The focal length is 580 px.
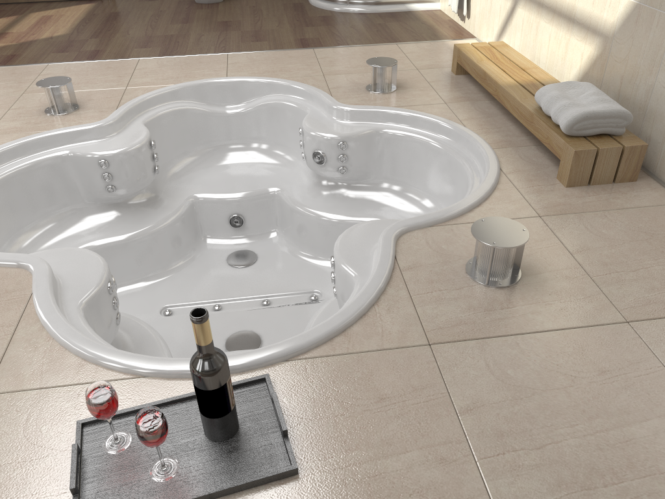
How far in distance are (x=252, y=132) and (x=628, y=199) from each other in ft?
6.04

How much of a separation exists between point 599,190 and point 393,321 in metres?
0.99

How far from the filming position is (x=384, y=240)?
1691 millimetres

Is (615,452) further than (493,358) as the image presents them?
No

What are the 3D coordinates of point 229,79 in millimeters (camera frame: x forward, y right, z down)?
(2914, -521, -859)

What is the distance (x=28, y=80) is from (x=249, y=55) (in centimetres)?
118

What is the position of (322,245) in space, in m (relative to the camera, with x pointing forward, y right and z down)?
(2.69, -0.05, -0.02)

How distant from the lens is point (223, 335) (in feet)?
7.63

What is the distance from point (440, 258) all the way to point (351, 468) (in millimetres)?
727

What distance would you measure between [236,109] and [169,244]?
0.81 metres

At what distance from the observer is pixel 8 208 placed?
7.53ft

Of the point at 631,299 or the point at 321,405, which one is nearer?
the point at 321,405

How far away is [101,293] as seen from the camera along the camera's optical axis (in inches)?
65.4

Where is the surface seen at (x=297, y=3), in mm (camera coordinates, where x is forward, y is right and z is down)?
(4394, -265, -1875)

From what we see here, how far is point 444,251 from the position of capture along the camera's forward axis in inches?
65.9

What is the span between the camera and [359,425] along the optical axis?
46.2 inches

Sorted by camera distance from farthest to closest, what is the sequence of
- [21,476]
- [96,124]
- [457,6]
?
[457,6], [96,124], [21,476]

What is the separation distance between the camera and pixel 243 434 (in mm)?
1150

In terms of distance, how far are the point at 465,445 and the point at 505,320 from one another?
397 mm

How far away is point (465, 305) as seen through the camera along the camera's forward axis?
147cm

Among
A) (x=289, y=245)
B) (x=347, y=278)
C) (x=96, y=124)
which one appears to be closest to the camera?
(x=347, y=278)

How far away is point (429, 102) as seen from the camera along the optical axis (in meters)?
2.64

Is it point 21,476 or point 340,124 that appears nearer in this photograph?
point 21,476
